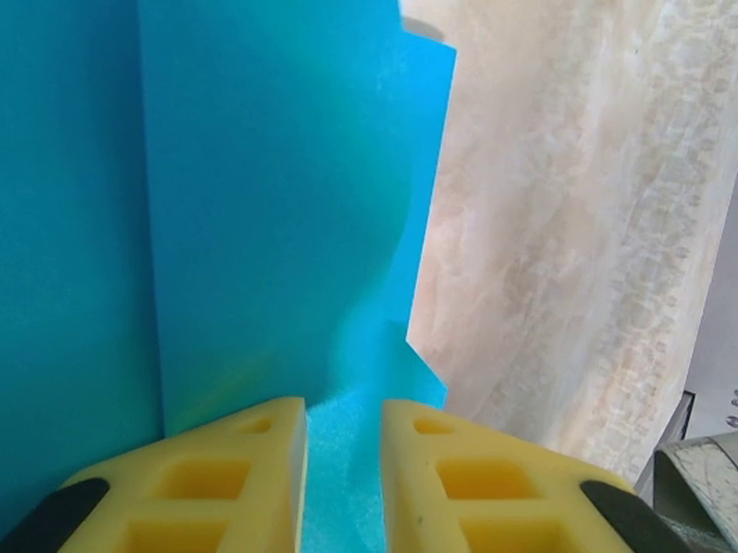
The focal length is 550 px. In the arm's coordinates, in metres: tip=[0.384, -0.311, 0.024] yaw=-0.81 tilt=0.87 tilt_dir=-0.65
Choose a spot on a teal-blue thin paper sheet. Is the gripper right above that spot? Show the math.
Teal-blue thin paper sheet: pixel (231, 46)
Where the gripper would land: (321, 411)
Gap right in the image: about -0.015 m
Gap up in the image: about 0.061 m
Image right, in the arm's axes = (cos(yaw), sin(yaw)) = (cos(-0.81), sin(-0.81)) = (0.689, -0.724)
Image up, in the arm's axes = (-sin(yaw), cos(yaw)) = (0.724, 0.689)
Move = gap right * image right + gap up * image up = -0.015 * (0.689, -0.724) + 0.061 * (0.724, 0.689) = (0.034, 0.053) m
Goal = tip + move = (0.384, -0.311) + (0.034, 0.053) = (0.418, -0.258) m
Length of the move = sqrt(0.034^2 + 0.053^2) = 0.063 m
Lined up (within 0.02 m)? 0.063 >= 0.02, so no
